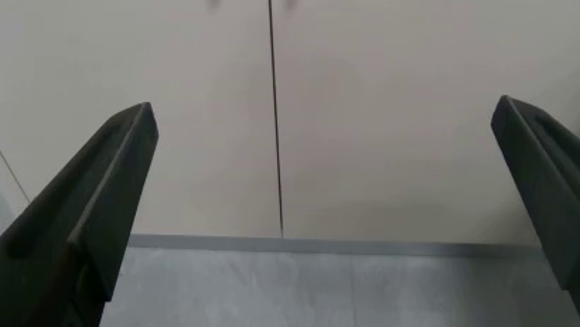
(1) Tell me the distance between the camera and the spot at (x=82, y=85). In centimetres, please. No need to be exact.
Solution: 57
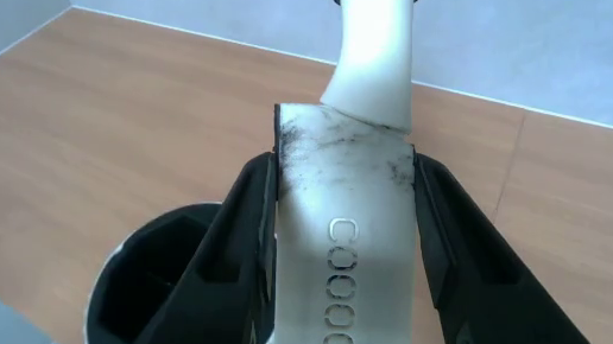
(2) Tell me the distance between the camera and the spot at (x=55, y=91). In centimetres, please. No need to be exact.
Solution: 83
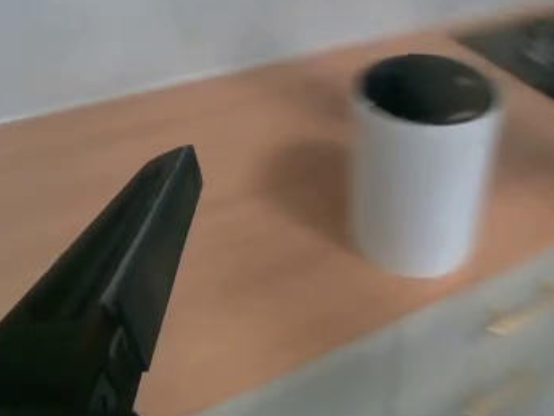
(3) Tell me the distance between the camera and the spot at (x=440, y=13). In centimetres, please. No need to be exact.
Solution: 107
